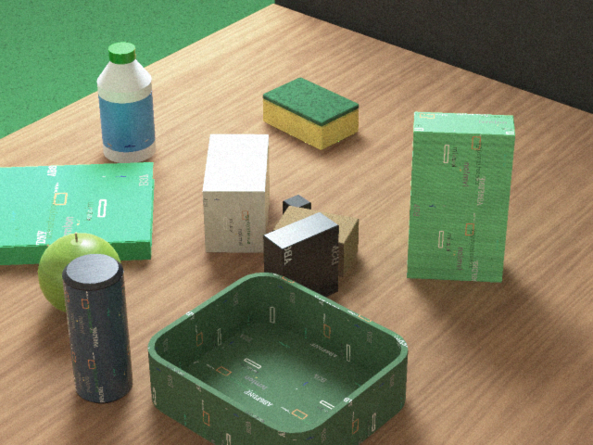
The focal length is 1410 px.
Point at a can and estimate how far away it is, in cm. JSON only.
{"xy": [98, 327], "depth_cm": 123.3}
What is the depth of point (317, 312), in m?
1.331
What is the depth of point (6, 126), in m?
3.037
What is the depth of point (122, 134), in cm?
162.2
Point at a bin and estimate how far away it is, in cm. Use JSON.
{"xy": [277, 367], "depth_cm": 132.2}
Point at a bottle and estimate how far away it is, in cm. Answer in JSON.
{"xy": [126, 107], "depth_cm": 160.2}
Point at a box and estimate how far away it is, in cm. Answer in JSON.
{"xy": [460, 196], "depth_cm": 138.8}
